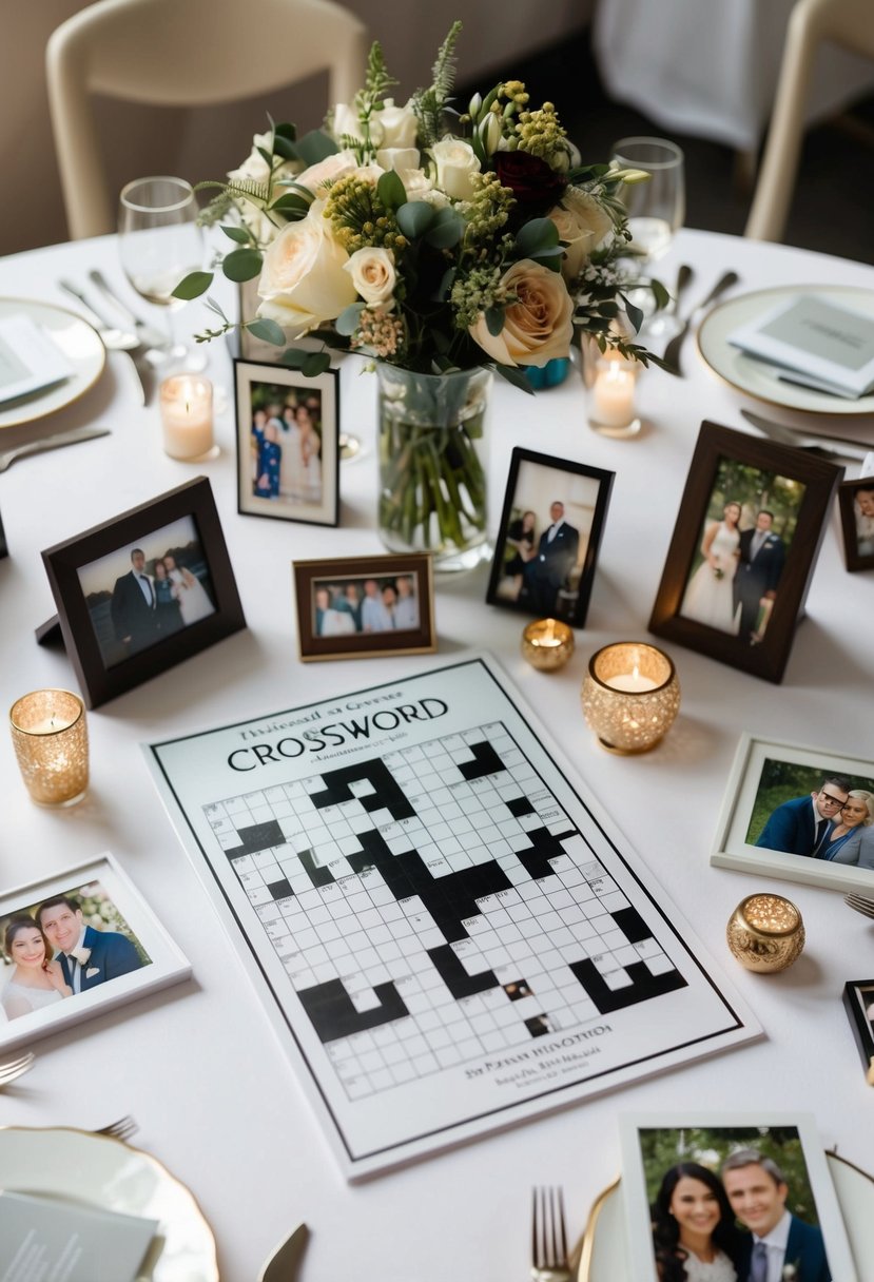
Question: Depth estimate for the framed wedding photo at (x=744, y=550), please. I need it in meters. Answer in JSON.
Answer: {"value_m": 1.548}

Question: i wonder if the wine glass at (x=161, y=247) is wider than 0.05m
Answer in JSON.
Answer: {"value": true}

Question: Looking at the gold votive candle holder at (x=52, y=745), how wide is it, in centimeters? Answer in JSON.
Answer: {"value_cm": 5.1}

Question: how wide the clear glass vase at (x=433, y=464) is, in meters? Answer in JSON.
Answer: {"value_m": 0.082}

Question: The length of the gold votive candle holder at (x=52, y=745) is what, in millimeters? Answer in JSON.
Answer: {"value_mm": 82}

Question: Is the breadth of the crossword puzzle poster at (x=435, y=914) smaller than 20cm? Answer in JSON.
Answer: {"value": false}

